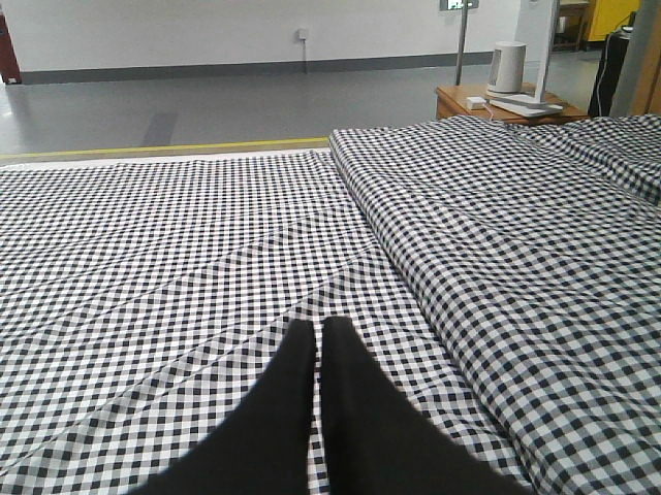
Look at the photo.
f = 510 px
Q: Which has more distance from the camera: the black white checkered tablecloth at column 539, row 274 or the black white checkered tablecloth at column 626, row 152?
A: black white checkered tablecloth at column 626, row 152
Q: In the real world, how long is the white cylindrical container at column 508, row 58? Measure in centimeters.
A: 18.3
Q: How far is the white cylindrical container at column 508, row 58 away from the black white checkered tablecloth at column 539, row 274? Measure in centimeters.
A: 138.6
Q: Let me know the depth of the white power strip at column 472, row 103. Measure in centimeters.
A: 183.3
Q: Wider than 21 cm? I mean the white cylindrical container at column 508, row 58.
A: No
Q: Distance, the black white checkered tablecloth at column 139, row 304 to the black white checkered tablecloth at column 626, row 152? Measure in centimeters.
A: 123.0
